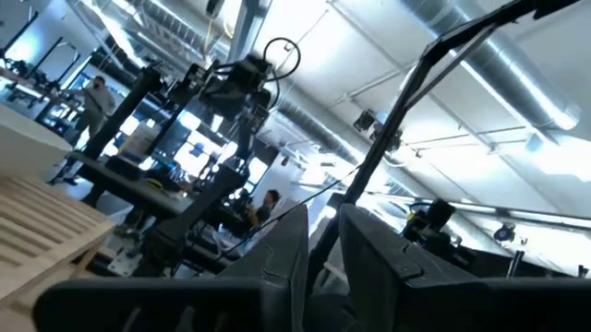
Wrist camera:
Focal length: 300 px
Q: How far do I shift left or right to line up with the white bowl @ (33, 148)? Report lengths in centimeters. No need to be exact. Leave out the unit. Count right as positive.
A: -34
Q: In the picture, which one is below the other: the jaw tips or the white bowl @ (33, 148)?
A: the jaw tips
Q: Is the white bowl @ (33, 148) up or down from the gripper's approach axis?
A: down
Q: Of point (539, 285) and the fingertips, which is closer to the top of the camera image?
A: the fingertips
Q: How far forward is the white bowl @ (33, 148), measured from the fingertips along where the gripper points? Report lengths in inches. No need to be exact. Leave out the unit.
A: 10
